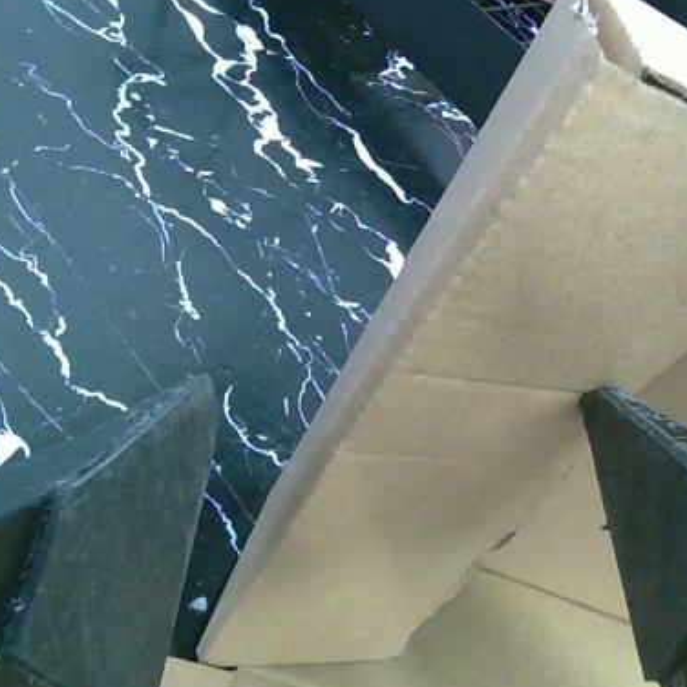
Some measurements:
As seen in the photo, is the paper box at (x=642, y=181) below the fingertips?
No
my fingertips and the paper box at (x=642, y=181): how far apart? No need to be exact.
Approx. 3 inches
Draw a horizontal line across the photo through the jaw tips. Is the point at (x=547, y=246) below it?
No
